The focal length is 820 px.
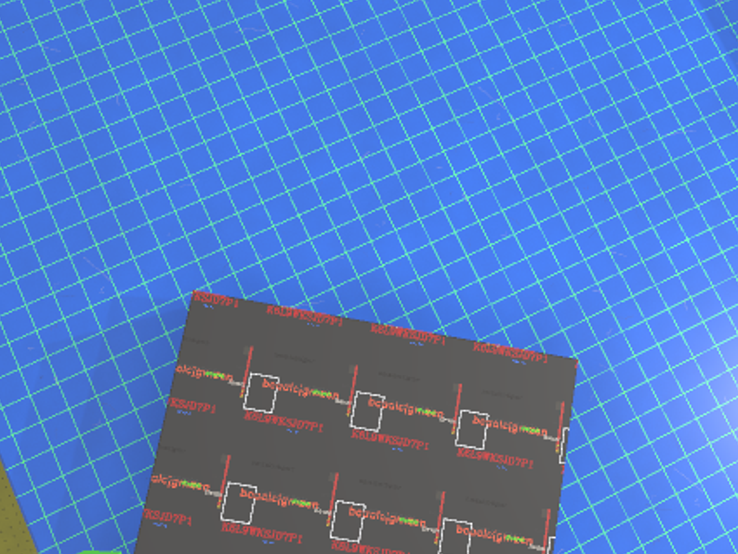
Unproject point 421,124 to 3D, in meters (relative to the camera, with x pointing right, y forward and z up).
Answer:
(0.031, 0.488, 0.091)

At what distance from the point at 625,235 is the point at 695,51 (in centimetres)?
12.9

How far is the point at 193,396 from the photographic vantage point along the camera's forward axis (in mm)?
415

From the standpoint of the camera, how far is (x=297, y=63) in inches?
19.36

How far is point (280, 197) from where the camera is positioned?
18.80 inches

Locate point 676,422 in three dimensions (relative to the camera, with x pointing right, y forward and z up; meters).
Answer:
(0.175, 0.463, -0.083)

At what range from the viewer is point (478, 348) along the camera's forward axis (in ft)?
1.39

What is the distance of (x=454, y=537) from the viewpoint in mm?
407

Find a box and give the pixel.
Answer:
[346, 504]

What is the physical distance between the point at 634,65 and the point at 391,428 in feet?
0.89

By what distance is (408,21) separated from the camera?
0.50 metres

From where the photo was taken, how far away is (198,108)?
485mm

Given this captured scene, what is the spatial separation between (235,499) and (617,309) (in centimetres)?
23.7

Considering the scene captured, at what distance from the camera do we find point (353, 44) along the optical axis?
49.5 centimetres
